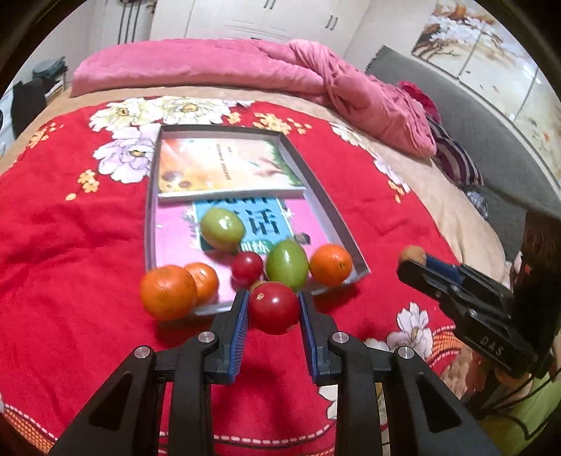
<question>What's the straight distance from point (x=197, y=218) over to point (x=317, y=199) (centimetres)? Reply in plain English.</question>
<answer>The Euclidean distance from point (x=197, y=218) to point (x=317, y=199) measures 17.1 cm.</answer>
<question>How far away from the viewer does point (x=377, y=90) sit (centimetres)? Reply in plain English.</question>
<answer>The camera sees point (x=377, y=90) at a depth of 53.0 cm.</answer>
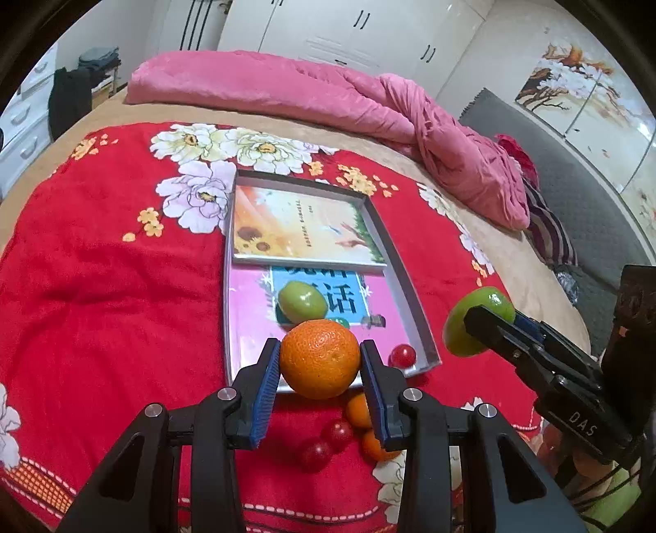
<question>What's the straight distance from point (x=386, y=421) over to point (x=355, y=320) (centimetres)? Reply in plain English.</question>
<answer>The Euclidean distance from point (x=386, y=421) to point (x=355, y=320) measures 22.0 cm.</answer>
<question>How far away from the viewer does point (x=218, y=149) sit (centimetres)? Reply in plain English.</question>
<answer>The camera sees point (x=218, y=149) at a depth of 37.4 cm.</answer>
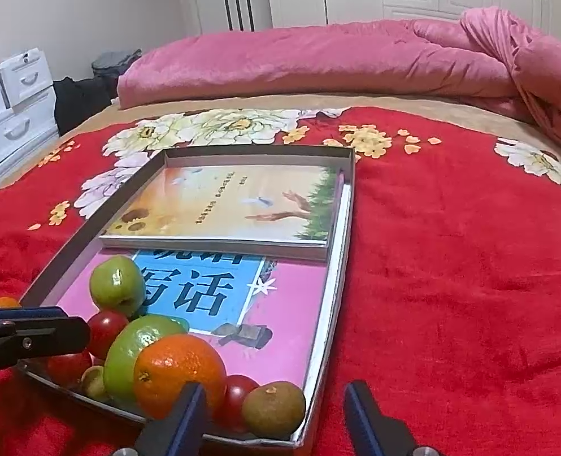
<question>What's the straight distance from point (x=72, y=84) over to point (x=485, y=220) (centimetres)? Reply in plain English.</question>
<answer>The Euclidean distance from point (x=72, y=84) to point (x=485, y=220) measures 181.6 cm.</answer>
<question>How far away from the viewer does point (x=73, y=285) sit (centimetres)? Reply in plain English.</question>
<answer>The camera sees point (x=73, y=285) at a depth of 25.7 cm.</answer>
